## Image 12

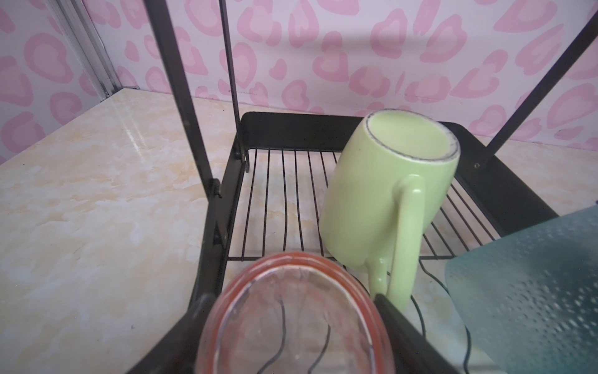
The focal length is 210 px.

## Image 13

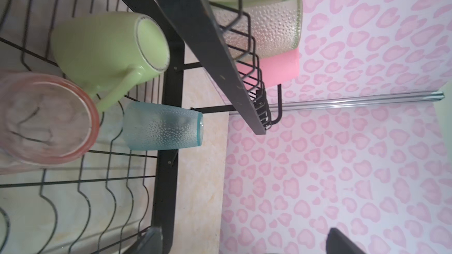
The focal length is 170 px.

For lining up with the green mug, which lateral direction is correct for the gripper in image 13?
Left.
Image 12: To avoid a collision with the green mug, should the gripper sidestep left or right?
Left.
